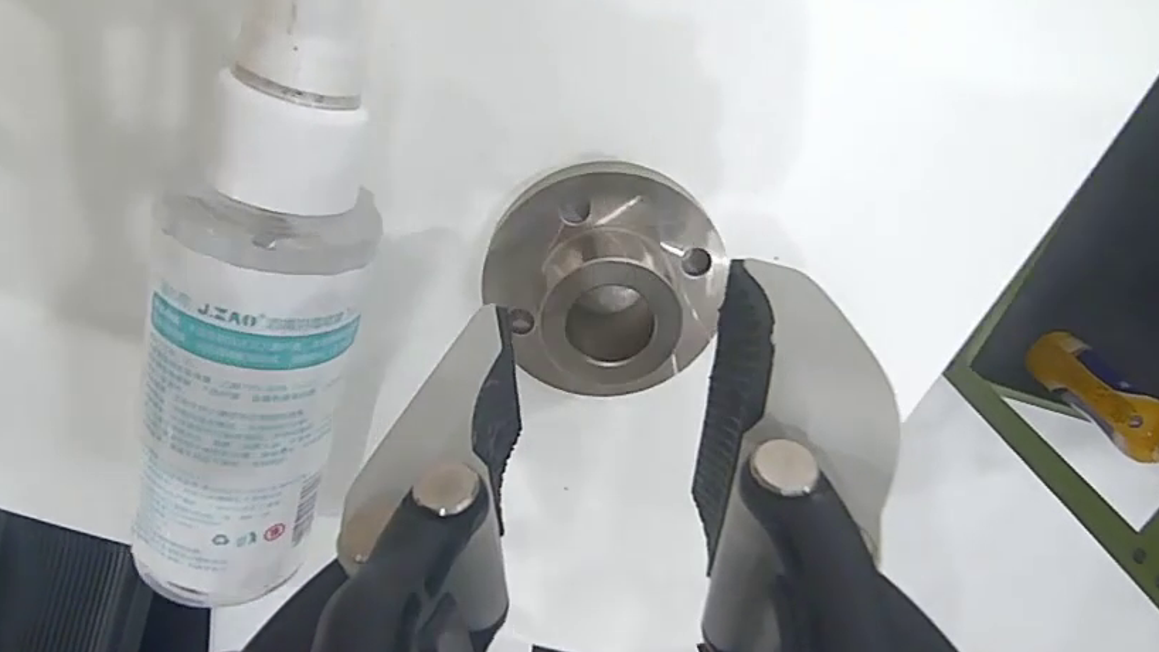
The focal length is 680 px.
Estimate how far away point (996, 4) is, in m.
0.139
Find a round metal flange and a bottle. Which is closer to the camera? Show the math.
Round metal flange: pixel (608, 268), depth ~ 14.1 cm
Bottle: pixel (261, 257), depth ~ 12.0 cm
Compare the depths: 12.0 < 14.1
Closer to the camera: bottle
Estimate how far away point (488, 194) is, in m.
0.152
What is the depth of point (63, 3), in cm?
12.8
